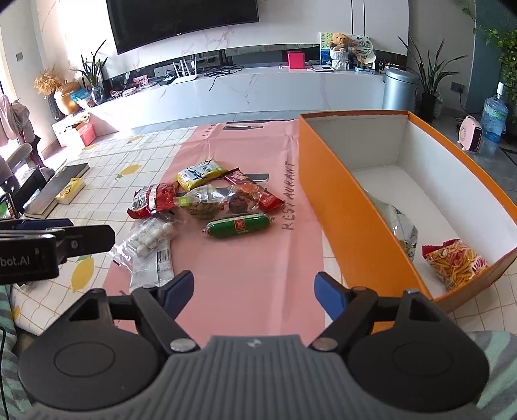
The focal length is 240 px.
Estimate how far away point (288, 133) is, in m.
0.518
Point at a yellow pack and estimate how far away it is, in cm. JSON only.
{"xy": [199, 173], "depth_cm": 41.5}
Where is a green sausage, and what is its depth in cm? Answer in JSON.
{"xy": [239, 226], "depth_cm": 31.5}
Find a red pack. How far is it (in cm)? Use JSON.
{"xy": [152, 200], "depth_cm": 33.3}
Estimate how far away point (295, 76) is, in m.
1.445
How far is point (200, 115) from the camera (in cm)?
170.0
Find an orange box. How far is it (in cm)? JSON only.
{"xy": [326, 194], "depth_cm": 27.6}
